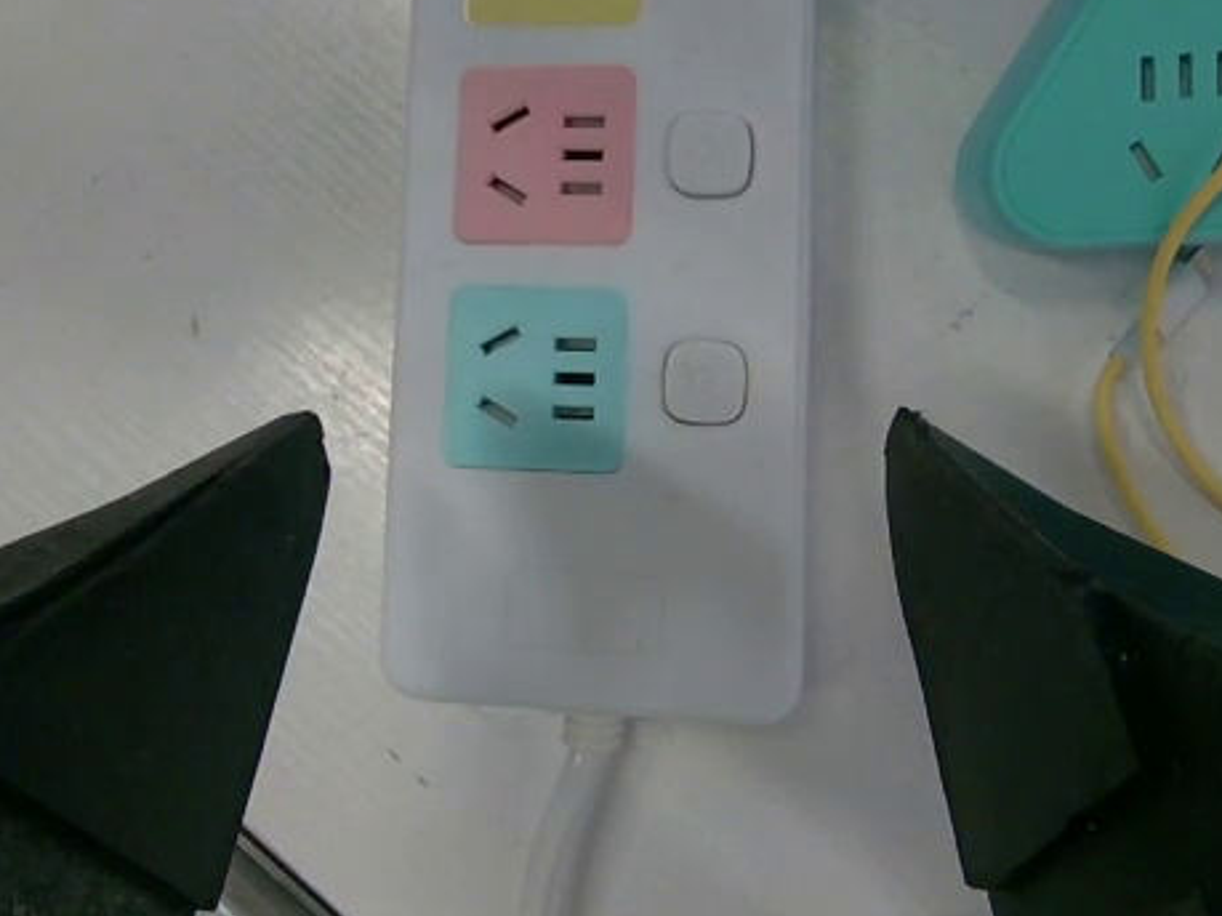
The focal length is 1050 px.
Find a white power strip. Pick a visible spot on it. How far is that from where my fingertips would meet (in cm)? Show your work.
Where the fingertips would meet: at (599, 444), depth ≈ 14.9 cm
White power strip: at (595, 552), depth ≈ 18.9 cm
Forward = object depth − fingertip depth = 18.9 − 14.9 = 4.0 cm
Right of the fingertips ≈ -0.2 cm
Down from the fingertips ≈ 2.5 cm
Straight-line distance = √(forward² + right² + down²) = √(4.0² + (-0.2)² + 2.5²) = 4.7 cm
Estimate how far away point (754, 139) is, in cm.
19.2
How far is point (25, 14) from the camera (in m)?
0.25
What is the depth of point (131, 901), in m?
0.09
